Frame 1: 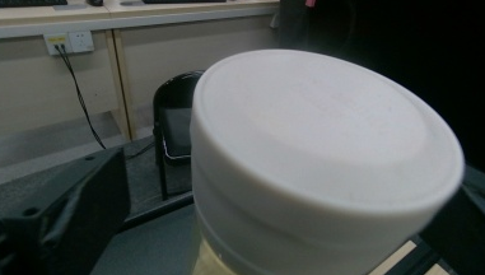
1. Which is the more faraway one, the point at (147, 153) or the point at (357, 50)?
point at (147, 153)
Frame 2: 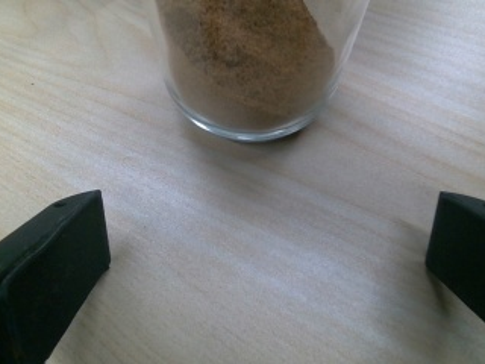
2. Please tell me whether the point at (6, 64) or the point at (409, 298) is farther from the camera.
point at (6, 64)
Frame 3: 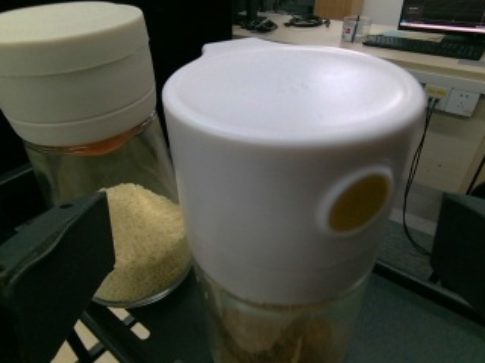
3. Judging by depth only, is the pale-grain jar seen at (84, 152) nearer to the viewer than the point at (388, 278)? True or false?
True
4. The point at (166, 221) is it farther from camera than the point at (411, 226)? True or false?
False
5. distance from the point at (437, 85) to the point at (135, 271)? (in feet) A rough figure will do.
5
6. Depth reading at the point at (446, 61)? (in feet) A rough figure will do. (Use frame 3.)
5
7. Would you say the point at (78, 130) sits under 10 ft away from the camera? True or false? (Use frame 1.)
True
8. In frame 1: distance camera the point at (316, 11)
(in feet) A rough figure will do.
5
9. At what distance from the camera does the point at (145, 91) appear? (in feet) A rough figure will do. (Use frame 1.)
6
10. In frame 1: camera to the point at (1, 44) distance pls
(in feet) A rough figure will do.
4
